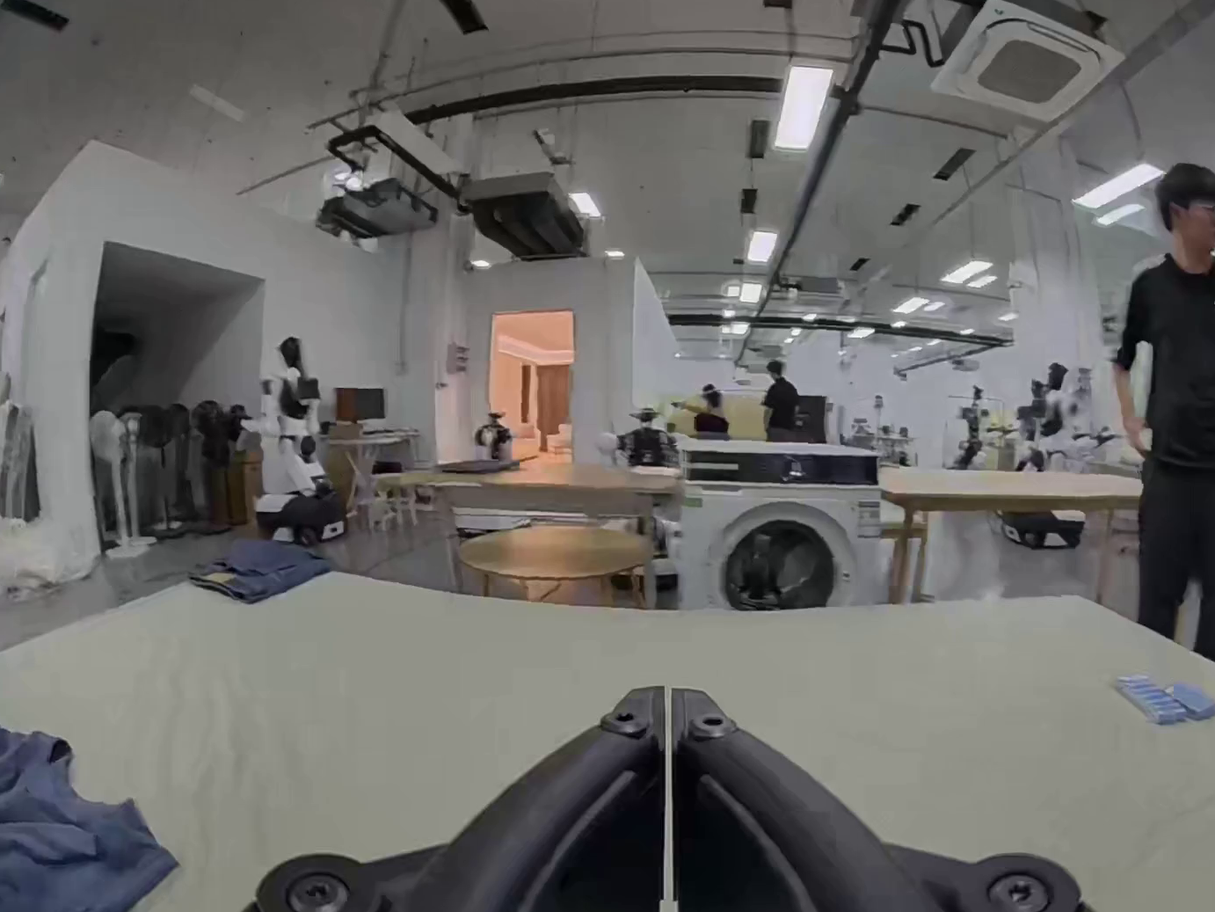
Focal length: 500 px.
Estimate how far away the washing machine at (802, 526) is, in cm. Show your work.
Physical size ≈ 59.7 cm
Edges: (678, 523), (880, 529)
Size in the image = √((880 - 678)² + (529 - 523)²) = 202 px
Depth = focal length · physical size / size in the image = 500 · 59.7 / 202 = 147.8 cm
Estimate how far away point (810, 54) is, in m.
3.098
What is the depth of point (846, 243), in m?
7.732
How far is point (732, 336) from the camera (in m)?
8.114
